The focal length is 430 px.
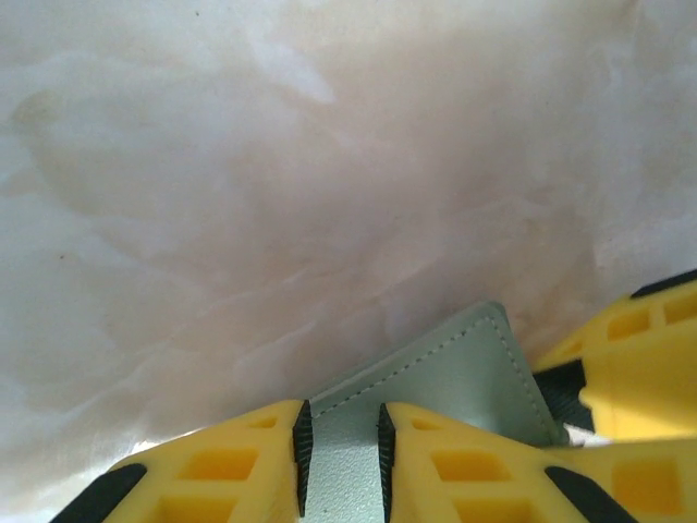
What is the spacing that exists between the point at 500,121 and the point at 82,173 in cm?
9.2

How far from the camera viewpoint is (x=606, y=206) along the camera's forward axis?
12.0 cm

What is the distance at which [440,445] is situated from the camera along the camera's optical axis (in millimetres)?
70

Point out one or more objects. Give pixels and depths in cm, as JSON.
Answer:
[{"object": "card holder", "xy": [457, 376], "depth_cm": 9.8}]

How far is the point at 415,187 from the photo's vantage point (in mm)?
100

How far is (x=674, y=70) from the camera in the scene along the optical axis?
11.6cm

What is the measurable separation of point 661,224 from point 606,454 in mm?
85

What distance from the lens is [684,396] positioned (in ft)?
0.309

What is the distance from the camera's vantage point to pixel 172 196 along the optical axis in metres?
0.085

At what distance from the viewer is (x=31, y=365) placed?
0.084 metres

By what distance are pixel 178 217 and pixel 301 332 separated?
37mm

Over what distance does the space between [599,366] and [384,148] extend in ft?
0.242

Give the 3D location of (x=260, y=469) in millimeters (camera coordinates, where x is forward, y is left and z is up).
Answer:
(63, 12, -30)

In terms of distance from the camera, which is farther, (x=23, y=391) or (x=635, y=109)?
(x=635, y=109)

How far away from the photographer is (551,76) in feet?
0.344

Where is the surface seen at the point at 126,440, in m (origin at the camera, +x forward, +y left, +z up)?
(0.093, 0.047, -0.039)

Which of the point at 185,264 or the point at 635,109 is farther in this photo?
the point at 635,109

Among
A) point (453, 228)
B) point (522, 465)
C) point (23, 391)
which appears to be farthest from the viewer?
point (453, 228)
